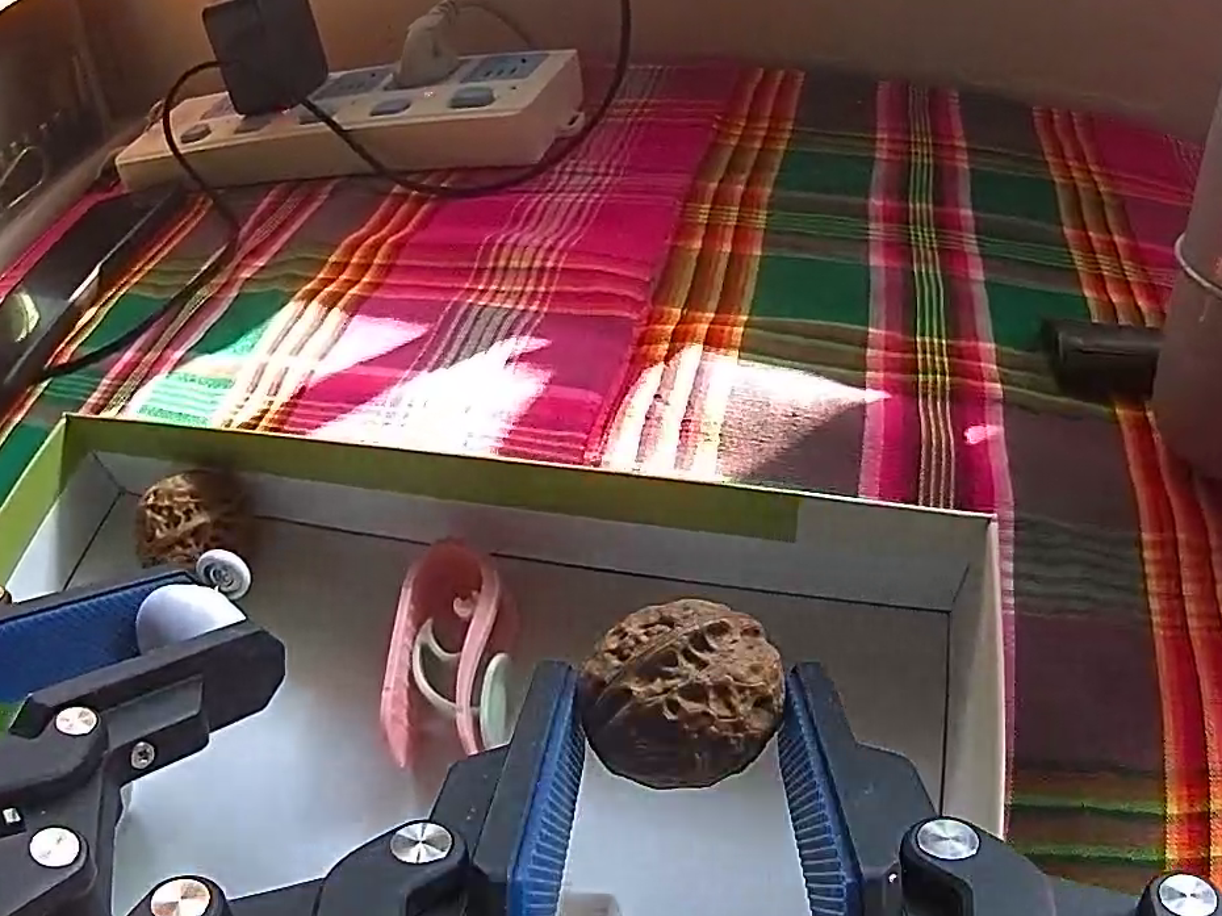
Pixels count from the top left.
Please compute the straight-line distance between the pink clip seen at (455, 614) and the wrinkled brown walnut seen at (681, 685). Round it. Answer: The distance is about 7 cm.
Tell me the width of the wrinkled brown walnut seen at (681, 685) in the real world. Round it. Answer: roughly 3 cm
Which object, the pink clip seen at (455, 614) or the wrinkled brown walnut seen at (681, 685), has more distance to the camera? Answer: My answer is the pink clip.
